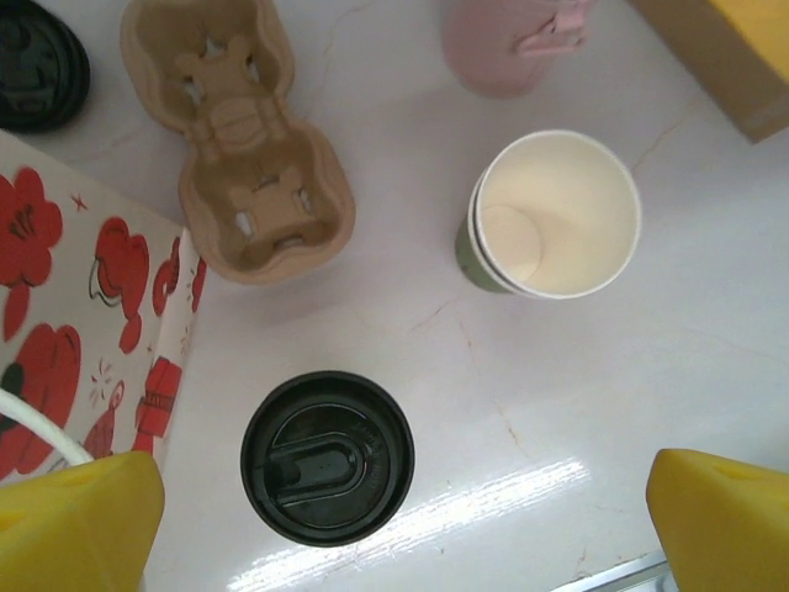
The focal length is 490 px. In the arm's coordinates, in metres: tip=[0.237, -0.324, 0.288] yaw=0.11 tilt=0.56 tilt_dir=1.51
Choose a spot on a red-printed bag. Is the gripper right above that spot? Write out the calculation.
Red-printed bag: pixel (74, 321)
Going straight down, the gripper lands at: (370, 395)
Offset right in the image ≈ -0.119 m
Offset up in the image ≈ 0.037 m
Image right, in the arm's axes = (cos(yaw), sin(yaw)) = (cos(0.11), sin(0.11)) = (0.994, 0.110)
Image up, in the arm's axes = (-sin(yaw), cos(yaw)) = (-0.110, 0.994)
Move = offset right * image right + offset up * image up = -0.119 * (0.994, 0.110) + 0.037 * (-0.110, 0.994) = (-0.122, 0.024) m
New position = tip + move = (0.237, -0.324) + (-0.122, 0.024) = (0.115, -0.300) m
Distance to move = sqrt((-0.122)^2 + 0.024^2) = 0.124 m
Lined up (within 0.02 m)? 0.124 >= 0.02, so no
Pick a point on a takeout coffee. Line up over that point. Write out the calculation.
Takeout coffee: pixel (327, 458)
Going straight down, the gripper lands at: (370, 395)
Offset right in the image ≈ -0.022 m
Offset up in the image ≈ -0.029 m
Image right, in the arm's axes = (cos(yaw), sin(yaw)) = (cos(0.11), sin(0.11)) = (0.994, 0.110)
Image up, in the arm's axes = (-sin(yaw), cos(yaw)) = (-0.110, 0.994)
Move = offset right * image right + offset up * image up = -0.022 * (0.994, 0.110) + (-0.029) * (-0.110, 0.994) = (-0.019, -0.031) m
New position = tip + move = (0.237, -0.324) + (-0.019, -0.031) = (0.218, -0.355) m
Distance to move = sqrt((-0.019)^2 + (-0.031)^2) = 0.036 m
Lined up before moving (within 0.02 m)? 0.036 >= 0.02, so no
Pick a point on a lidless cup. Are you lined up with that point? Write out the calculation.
Lidless cup: pixel (555, 216)
Going straight down, the gripper lands at: (370, 395)
Offset right in the image ≈ 0.128 m
Offset up in the image ≈ 0.111 m
Image right, in the arm's axes = (cos(yaw), sin(yaw)) = (cos(0.11), sin(0.11)) = (0.994, 0.110)
Image up, in the arm's axes = (-sin(yaw), cos(yaw)) = (-0.110, 0.994)
Move = offset right * image right + offset up * image up = 0.128 * (0.994, 0.110) + 0.111 * (-0.110, 0.994) = (0.115, 0.124) m
New position = tip + move = (0.237, -0.324) + (0.115, 0.124) = (0.352, -0.200) m
Distance to move = sqrt(0.115^2 + 0.124^2) = 0.169 m
Lined up (within 0.02 m)? 0.169 >= 0.02, so no
